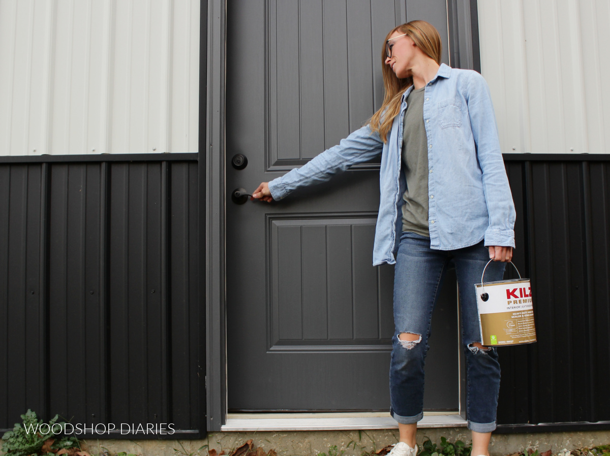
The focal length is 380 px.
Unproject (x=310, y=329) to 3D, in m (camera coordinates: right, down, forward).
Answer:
(0.03, 0.52, 1.93)

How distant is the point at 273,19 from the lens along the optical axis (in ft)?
6.64

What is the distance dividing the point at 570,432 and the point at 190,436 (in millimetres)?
1800

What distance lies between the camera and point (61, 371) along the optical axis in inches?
70.1

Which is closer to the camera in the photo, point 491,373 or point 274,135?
point 491,373

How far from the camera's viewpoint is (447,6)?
6.48 feet

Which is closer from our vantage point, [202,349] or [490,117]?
[490,117]

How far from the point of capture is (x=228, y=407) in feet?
6.30

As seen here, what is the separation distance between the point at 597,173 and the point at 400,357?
1375mm

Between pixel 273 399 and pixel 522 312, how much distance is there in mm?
1247

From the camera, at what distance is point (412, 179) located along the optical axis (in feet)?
5.15

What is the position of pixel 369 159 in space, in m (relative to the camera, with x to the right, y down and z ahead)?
(0.31, -0.33, 1.81)

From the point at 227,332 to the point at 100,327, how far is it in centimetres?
59

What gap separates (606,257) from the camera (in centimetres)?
183

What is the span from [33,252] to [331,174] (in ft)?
4.87

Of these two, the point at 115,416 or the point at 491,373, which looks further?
the point at 115,416

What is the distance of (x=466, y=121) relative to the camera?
4.85 feet

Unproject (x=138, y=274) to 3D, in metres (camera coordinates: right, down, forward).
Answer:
(-0.79, 0.22, 1.79)

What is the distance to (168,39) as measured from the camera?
1.83 meters

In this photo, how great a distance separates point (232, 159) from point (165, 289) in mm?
730

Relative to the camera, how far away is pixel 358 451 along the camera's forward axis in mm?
1774
